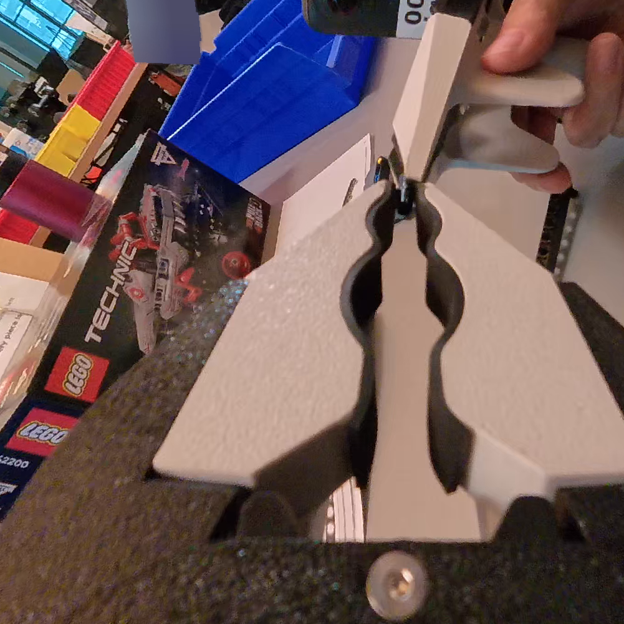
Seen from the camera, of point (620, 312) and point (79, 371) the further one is point (79, 371).
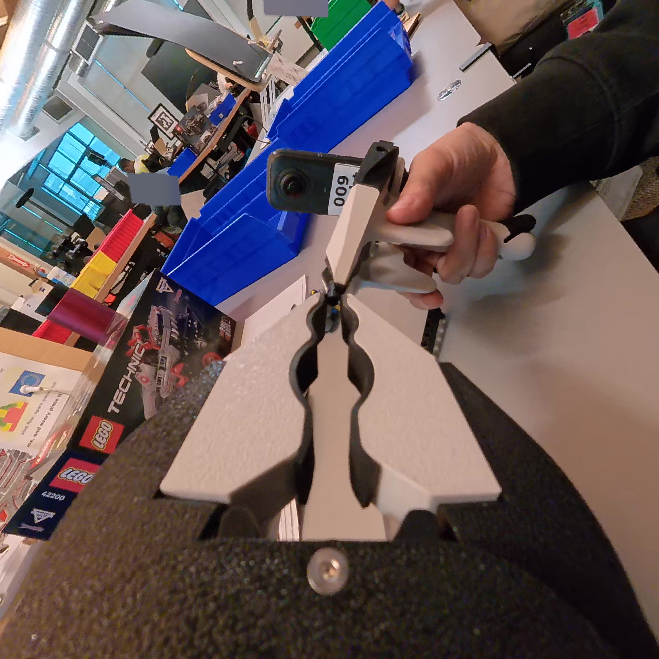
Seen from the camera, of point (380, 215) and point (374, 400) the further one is point (380, 215).
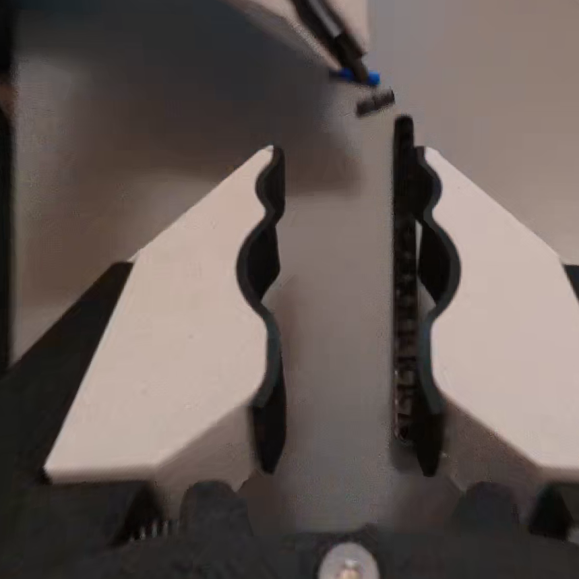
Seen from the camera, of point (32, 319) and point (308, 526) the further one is point (32, 319).
